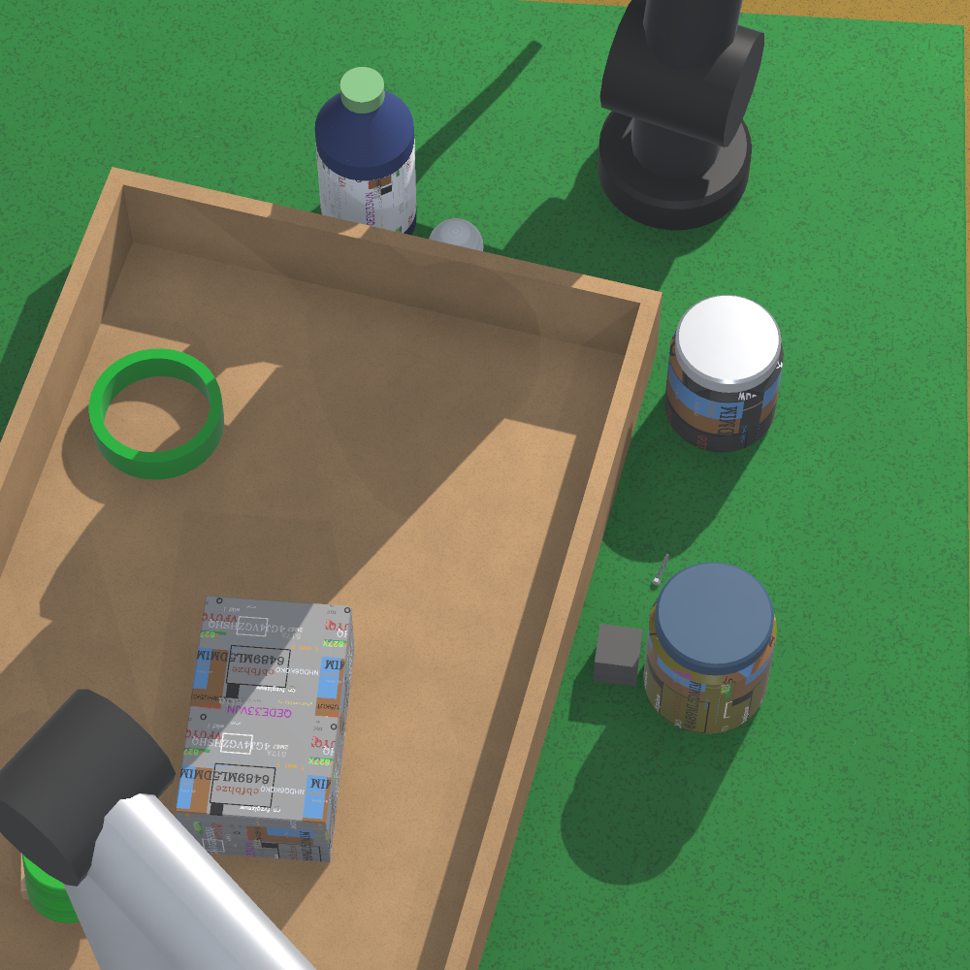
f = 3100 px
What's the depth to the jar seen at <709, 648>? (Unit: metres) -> 1.98 meters
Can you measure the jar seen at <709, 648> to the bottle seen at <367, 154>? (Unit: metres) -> 0.43 meters
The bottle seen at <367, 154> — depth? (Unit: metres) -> 2.14 meters
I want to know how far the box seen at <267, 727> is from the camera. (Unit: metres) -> 1.98 meters
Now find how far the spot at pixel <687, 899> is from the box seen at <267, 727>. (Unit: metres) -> 0.29 meters
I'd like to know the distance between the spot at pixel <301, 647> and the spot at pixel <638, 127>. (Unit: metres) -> 0.47 meters
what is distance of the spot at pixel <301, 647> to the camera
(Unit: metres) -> 2.01 meters
